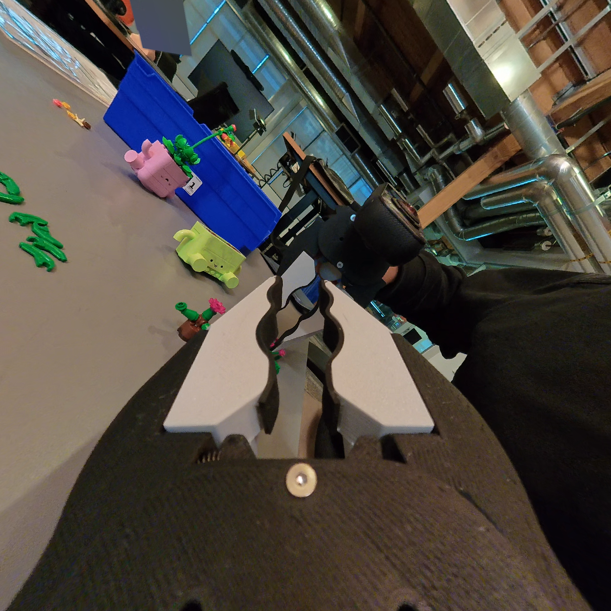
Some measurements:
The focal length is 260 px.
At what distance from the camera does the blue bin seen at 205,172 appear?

40.0 cm.

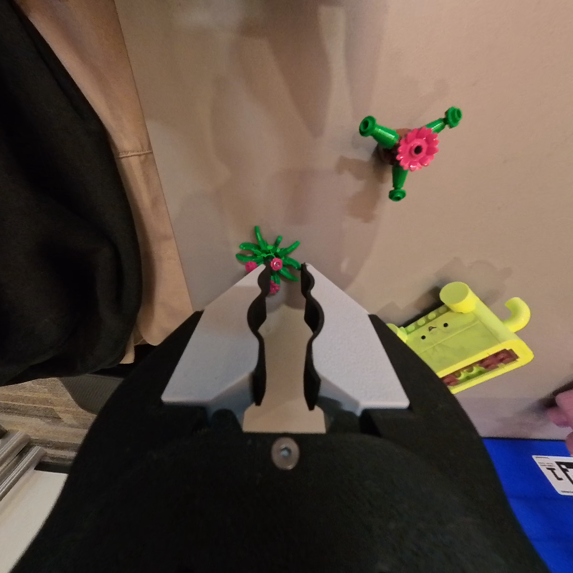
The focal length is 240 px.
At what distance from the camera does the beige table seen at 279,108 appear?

12.3 cm.

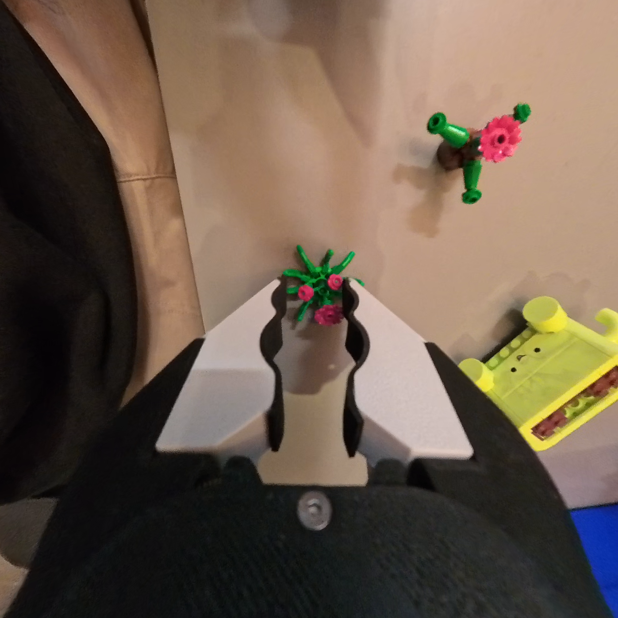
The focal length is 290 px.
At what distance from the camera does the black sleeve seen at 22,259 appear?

13.3 cm.

